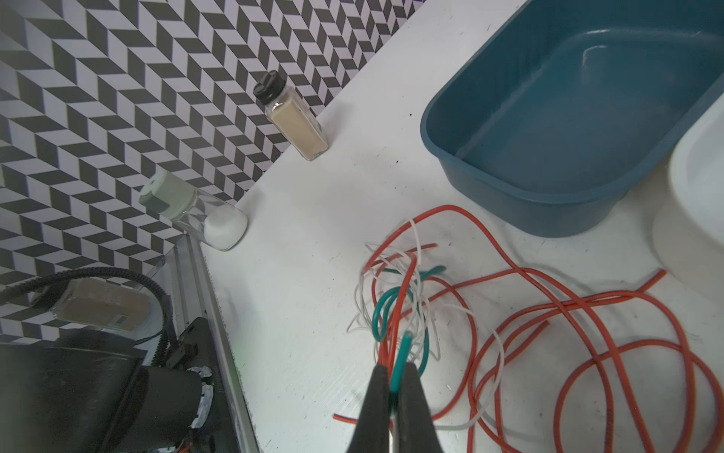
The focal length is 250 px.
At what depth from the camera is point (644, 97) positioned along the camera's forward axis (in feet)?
0.744

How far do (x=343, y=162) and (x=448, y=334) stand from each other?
0.269 meters

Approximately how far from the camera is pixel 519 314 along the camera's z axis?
0.184 metres

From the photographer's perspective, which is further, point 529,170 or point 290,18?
point 290,18

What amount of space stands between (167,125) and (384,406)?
519 mm

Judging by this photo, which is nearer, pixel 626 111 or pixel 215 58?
pixel 626 111

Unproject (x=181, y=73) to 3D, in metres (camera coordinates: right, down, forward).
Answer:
(-0.308, -0.229, 0.385)

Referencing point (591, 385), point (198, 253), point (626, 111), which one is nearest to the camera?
point (591, 385)

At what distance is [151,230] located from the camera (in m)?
0.457

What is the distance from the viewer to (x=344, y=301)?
0.260 meters

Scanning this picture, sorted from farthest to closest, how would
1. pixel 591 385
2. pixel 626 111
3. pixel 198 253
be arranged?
pixel 198 253
pixel 626 111
pixel 591 385

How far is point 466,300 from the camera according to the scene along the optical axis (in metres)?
0.209

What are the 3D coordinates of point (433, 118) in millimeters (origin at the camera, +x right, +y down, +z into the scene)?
(47, -101, 237)

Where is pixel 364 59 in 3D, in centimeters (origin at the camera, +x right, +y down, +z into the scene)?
(-3.9, -34.7, 53.6)

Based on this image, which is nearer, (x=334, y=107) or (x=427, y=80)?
(x=427, y=80)

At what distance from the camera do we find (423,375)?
0.642 ft

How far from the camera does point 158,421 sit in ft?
0.698

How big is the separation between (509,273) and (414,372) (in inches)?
5.84

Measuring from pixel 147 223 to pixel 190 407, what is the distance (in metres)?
0.362

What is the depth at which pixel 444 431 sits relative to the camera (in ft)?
0.566

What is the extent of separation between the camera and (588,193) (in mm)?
145

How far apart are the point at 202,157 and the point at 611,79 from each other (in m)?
0.577
